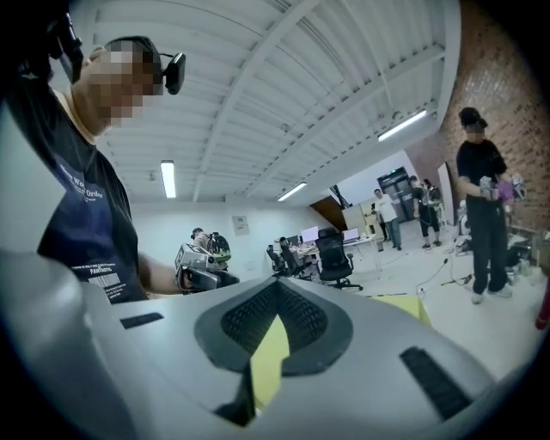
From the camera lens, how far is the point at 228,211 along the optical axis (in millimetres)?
3725

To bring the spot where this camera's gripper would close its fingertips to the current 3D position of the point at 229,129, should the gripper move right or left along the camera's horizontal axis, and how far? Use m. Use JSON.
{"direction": "left", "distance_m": 0.737}

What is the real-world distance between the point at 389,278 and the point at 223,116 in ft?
11.342

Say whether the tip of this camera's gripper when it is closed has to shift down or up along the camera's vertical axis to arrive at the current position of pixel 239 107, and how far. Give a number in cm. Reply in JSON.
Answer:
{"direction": "up", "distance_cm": 151.7}

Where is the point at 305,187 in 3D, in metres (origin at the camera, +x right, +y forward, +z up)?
(1.062, 4.665, 1.010)

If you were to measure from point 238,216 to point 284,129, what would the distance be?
272.9 cm

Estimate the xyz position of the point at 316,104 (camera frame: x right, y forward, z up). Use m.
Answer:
(0.617, 1.598, 1.711)

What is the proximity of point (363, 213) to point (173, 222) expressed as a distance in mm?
6785

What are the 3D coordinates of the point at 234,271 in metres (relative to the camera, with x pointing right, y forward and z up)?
(-1.141, 3.233, -1.505)

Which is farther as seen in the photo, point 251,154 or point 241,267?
point 241,267

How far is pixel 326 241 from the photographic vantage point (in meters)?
2.294

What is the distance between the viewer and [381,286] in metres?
1.552

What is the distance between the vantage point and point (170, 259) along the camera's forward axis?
2.463 meters

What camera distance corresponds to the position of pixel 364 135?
2419mm

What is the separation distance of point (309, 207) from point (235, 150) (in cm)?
461.1

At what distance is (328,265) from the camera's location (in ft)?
7.128

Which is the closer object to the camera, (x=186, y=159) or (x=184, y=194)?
(x=186, y=159)

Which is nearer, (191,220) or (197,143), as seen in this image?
(197,143)

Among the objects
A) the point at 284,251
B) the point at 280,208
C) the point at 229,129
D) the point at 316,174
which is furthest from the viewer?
the point at 280,208

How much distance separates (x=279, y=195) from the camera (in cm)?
508.3

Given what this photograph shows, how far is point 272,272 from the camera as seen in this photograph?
3882mm

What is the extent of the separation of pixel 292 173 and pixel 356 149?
1852mm

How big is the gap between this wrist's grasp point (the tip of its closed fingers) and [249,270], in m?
3.782

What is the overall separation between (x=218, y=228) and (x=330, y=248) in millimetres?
2873

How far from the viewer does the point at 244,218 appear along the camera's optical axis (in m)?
3.953

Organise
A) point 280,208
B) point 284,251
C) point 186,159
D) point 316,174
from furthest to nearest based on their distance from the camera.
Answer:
point 280,208
point 316,174
point 284,251
point 186,159

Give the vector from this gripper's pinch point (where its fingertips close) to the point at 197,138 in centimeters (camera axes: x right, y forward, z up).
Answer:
(-126.0, 159.9, 127.1)
